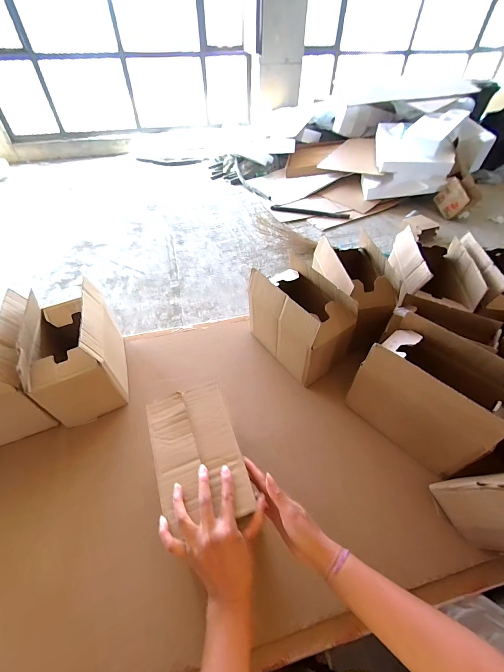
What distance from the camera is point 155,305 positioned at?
2.00 m

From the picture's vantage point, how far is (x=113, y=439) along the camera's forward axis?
0.65 metres

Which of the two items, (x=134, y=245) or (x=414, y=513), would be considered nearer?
(x=414, y=513)

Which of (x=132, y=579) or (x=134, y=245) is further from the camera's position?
(x=134, y=245)

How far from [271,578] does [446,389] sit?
41.5 centimetres

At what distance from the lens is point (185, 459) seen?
45.4 centimetres

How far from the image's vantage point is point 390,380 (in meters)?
0.52

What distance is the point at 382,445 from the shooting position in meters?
0.61

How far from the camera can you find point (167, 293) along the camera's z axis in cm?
209.4

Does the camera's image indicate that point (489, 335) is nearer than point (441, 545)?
No

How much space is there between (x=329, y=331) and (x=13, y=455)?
2.330 feet

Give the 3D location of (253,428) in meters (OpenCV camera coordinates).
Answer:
(0.003, 0.217, 0.687)

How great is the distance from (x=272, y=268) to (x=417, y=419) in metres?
1.97

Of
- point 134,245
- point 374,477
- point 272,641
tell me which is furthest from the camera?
point 134,245

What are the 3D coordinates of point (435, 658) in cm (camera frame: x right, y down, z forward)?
(18.4, 32.5, 29.5)

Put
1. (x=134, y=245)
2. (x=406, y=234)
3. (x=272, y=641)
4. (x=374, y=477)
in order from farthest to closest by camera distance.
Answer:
(x=134, y=245) → (x=406, y=234) → (x=374, y=477) → (x=272, y=641)

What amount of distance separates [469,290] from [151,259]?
214.3 centimetres

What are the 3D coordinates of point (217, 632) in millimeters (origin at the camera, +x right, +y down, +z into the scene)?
(-40, 342, 338)

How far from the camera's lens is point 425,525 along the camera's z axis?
53.5 centimetres

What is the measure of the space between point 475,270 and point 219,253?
2.01 m

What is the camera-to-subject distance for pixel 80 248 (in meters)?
2.42

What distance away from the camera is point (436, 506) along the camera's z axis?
0.53 m

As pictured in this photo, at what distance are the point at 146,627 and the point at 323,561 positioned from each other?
417mm
